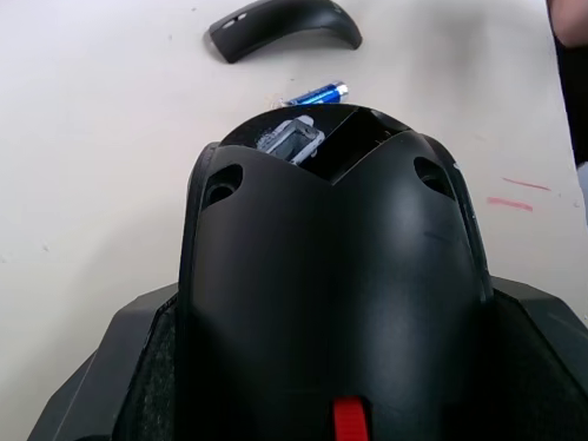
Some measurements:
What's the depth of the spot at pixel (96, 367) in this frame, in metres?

0.063m

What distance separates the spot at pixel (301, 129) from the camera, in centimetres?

10.3cm

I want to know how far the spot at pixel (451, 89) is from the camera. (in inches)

12.4in

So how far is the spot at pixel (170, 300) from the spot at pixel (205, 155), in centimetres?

3.4cm

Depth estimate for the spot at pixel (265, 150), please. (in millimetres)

98mm

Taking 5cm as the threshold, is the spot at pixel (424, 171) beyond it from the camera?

Yes

